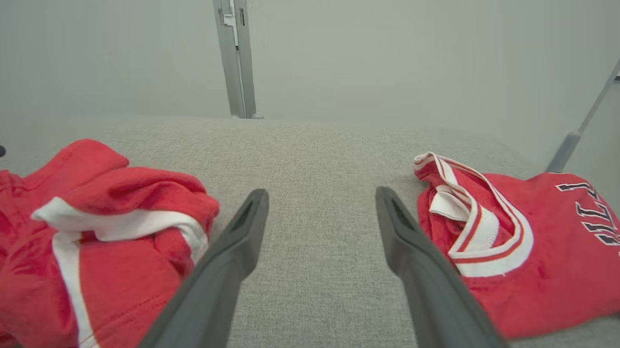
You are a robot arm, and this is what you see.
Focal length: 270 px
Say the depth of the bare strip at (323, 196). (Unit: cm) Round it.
27 cm.
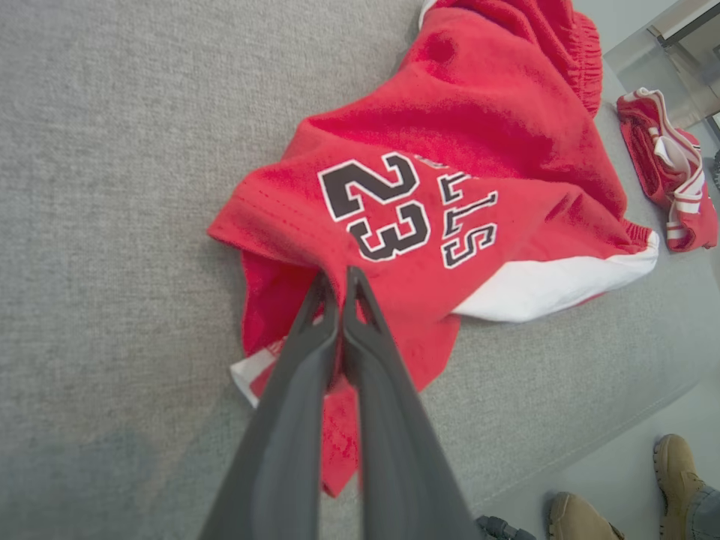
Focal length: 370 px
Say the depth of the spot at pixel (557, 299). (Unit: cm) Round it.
20 cm.
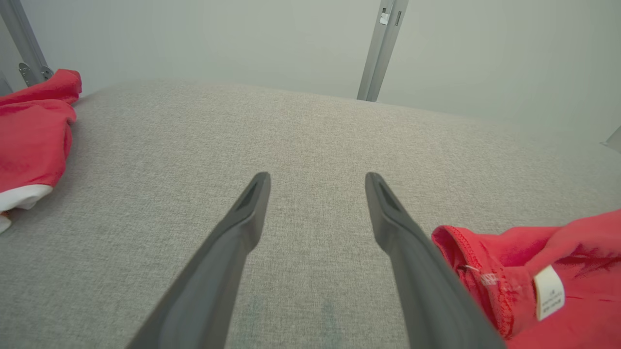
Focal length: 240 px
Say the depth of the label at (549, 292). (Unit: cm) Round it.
14 cm.
